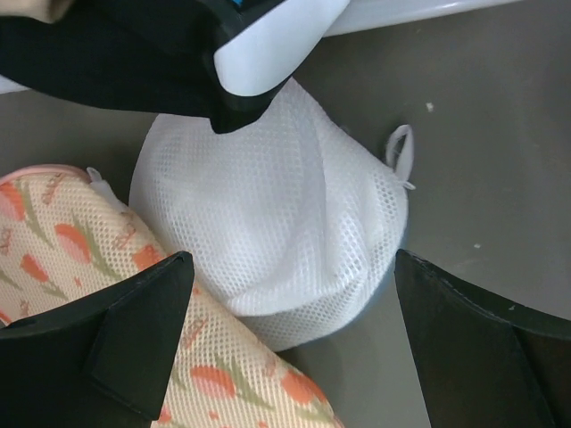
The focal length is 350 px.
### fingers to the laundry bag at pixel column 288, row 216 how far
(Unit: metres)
0.049

